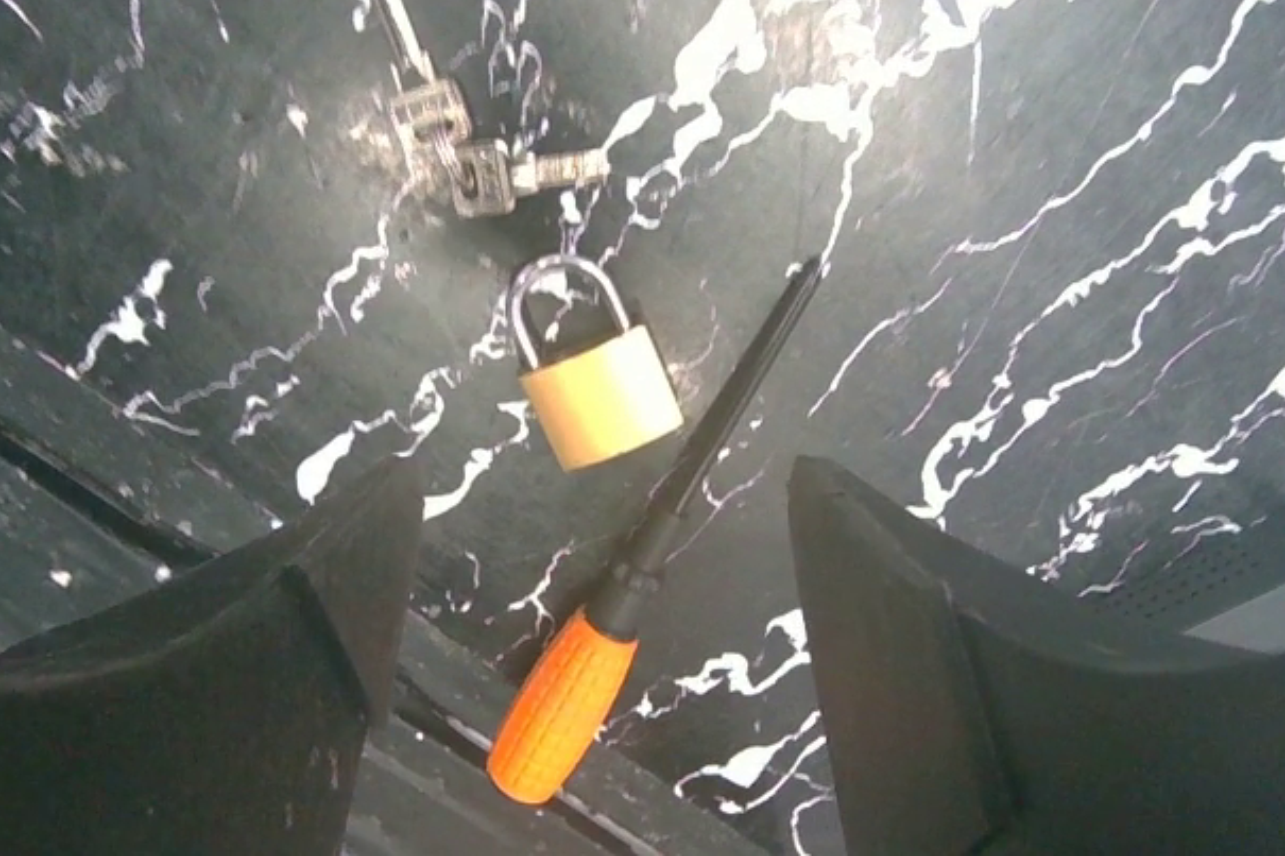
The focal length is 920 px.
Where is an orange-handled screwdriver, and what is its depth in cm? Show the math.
Location: (551, 727)
Opposite edges: (513, 798), (769, 315)
Size in pixels = √((769 - 513)² + (798 - 315)²) = 547 px
Physical size ≈ 16.5 cm
Distance from the camera = focal length · physical size / size in pixels = 920 · 16.5 / 547 = 27.8 cm
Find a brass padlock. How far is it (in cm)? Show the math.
Location: (600, 394)
Opposite edges: (541, 260), (626, 451)
Size in pixels = √((626 - 541)² + (451 - 260)²) = 209 px
Physical size ≈ 5.6 cm
Distance from the camera = focal length · physical size / size in pixels = 920 · 5.6 / 209 = 24.7 cm
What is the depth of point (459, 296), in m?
0.246
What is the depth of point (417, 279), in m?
0.244
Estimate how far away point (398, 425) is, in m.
0.260
